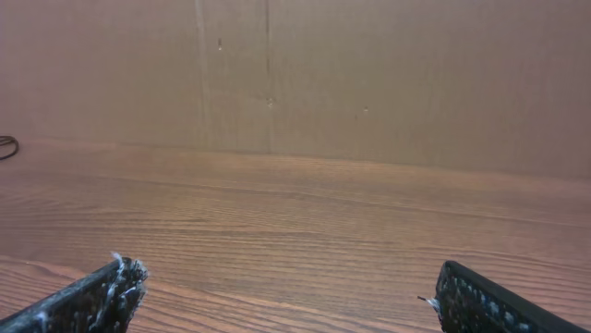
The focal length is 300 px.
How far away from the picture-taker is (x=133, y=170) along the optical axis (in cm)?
58.7

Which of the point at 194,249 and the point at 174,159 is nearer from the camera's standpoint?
the point at 194,249

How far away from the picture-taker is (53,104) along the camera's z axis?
0.718 meters

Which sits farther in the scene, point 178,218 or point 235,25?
point 235,25

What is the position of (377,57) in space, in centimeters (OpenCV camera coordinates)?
(15.4, -19.6, 54.7)

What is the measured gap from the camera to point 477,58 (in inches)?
20.36

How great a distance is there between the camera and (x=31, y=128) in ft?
2.494

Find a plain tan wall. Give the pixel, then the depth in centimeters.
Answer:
(369, 74), 56.1 centimeters

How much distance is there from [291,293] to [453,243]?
22.7cm

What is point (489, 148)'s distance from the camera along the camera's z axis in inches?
22.57

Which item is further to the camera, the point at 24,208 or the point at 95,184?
the point at 95,184

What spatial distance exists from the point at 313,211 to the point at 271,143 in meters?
0.243

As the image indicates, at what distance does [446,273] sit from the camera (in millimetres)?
92

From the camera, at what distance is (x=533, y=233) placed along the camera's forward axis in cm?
40.8

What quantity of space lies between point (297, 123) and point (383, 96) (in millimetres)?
178

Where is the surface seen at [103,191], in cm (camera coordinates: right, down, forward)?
(-32.7, 4.5, 51.5)

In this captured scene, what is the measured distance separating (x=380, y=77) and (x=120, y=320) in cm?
56.1

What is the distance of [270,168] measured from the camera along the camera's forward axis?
595mm
